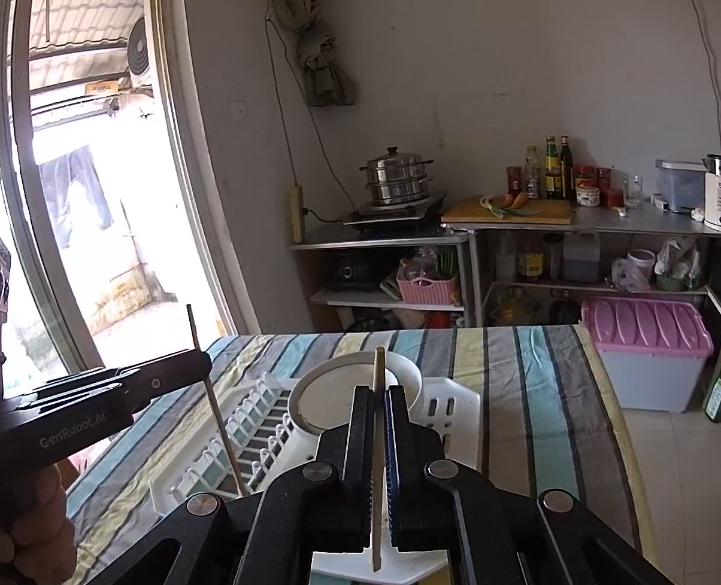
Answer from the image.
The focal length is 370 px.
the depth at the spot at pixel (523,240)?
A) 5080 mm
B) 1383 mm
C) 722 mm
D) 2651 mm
B
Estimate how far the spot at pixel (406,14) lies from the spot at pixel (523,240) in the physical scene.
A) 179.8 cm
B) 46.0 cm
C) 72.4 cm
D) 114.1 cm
D
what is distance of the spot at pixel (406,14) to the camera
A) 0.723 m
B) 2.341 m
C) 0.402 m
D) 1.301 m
D
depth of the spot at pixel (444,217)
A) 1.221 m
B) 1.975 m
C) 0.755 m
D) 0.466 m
A
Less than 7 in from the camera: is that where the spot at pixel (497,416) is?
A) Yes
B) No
B
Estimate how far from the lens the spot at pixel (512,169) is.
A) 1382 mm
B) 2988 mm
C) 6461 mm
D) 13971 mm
A
